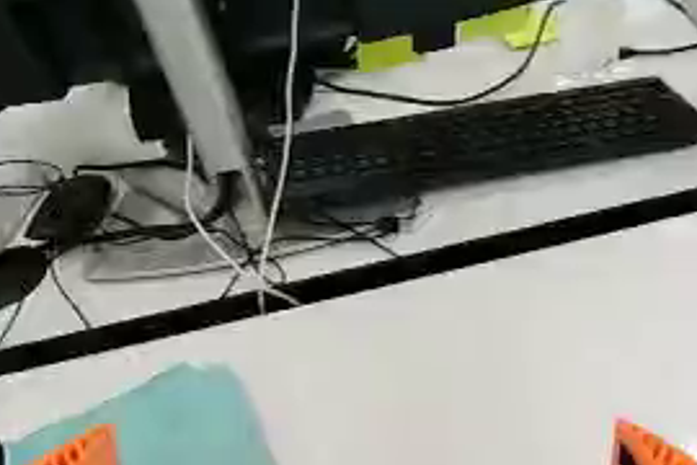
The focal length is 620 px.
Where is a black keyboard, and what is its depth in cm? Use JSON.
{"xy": [404, 156], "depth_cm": 60.8}
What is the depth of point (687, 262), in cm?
51.4
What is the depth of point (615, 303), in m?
0.50
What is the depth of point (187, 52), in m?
0.44
